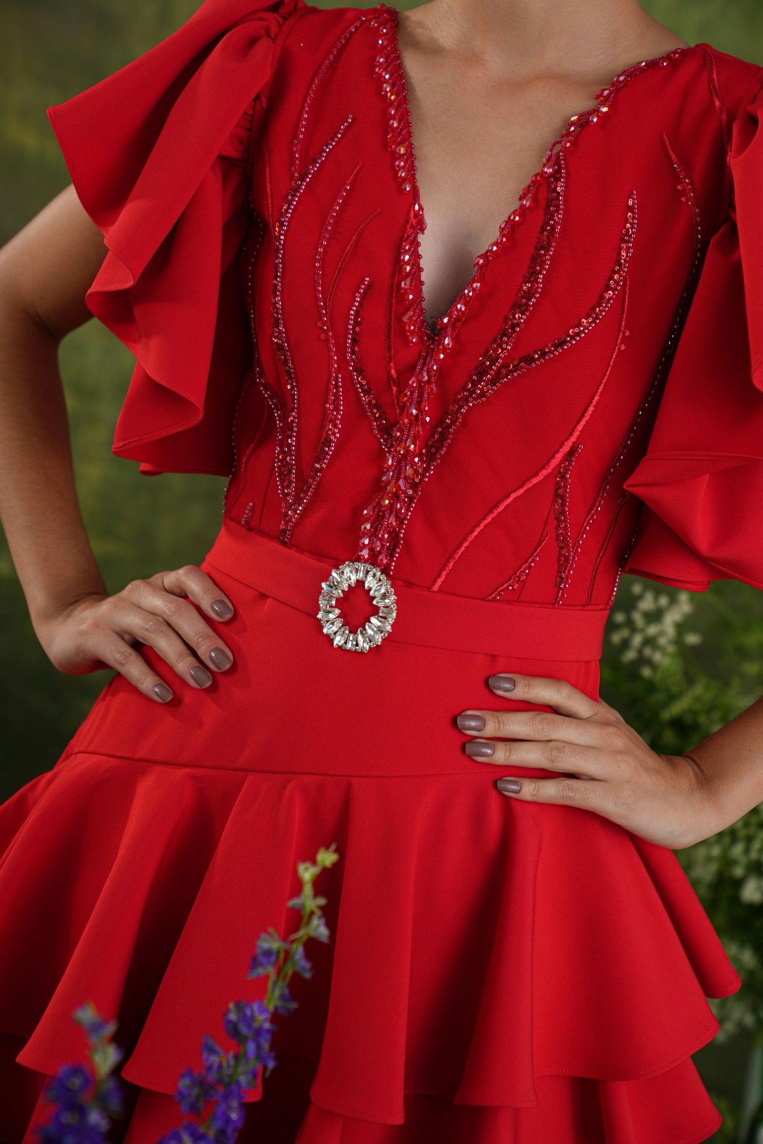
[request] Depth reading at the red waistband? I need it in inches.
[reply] 37.4 inches
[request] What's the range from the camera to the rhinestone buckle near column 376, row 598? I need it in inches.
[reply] 37.2 inches
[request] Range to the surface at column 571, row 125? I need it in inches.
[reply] 38.9 inches
